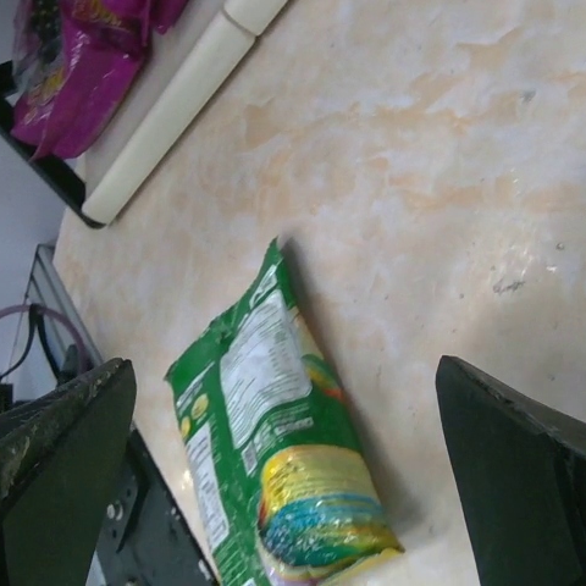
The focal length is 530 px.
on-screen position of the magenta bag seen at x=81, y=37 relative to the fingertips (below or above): Above.
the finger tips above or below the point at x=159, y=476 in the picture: Above.
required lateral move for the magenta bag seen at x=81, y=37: Left.
